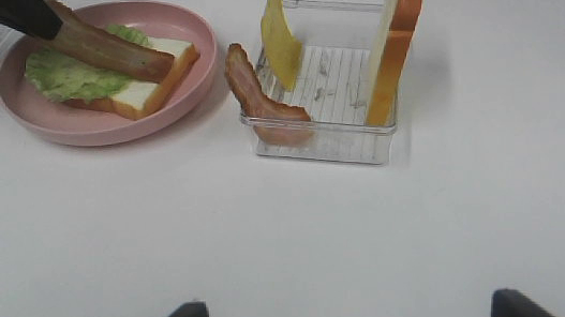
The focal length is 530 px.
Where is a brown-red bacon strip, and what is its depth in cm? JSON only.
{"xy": [82, 41], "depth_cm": 49.3}
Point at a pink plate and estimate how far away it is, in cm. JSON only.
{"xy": [58, 122], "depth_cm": 49.4}
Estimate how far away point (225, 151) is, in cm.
48.2
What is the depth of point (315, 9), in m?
0.561
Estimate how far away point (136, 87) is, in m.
0.500
